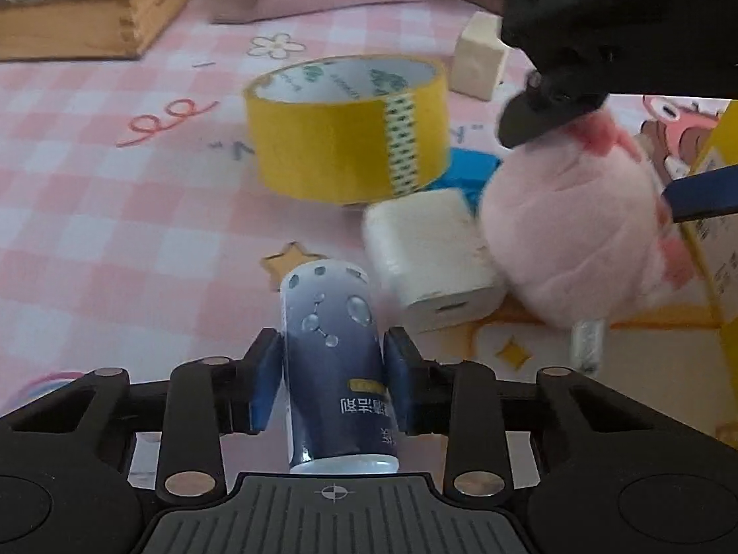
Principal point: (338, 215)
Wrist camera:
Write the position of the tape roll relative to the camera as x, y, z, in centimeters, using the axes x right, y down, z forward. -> (0.1, -3.5, 18.5)
